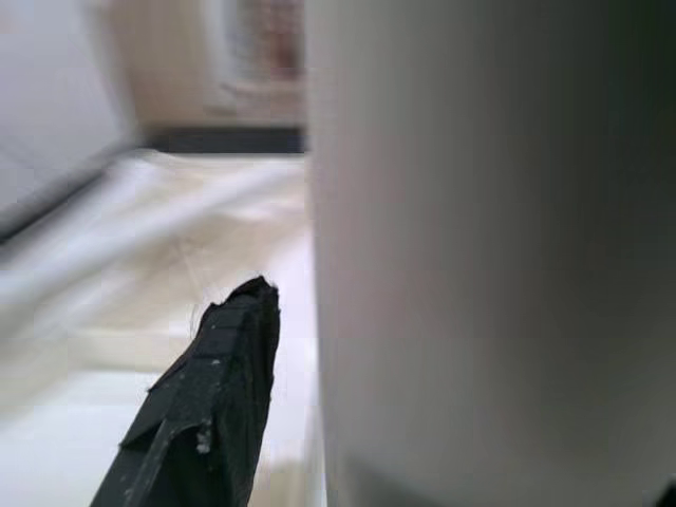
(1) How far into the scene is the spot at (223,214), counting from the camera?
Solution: It's about 0.442 m away.
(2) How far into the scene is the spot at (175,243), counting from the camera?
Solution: It's about 0.392 m away.
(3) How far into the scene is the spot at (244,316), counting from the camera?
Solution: It's about 0.083 m away.
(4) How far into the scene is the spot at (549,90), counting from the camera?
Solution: It's about 0.044 m away.
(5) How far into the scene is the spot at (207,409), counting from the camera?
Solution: It's about 0.063 m away.
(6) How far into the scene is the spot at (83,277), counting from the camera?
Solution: It's about 0.337 m away.
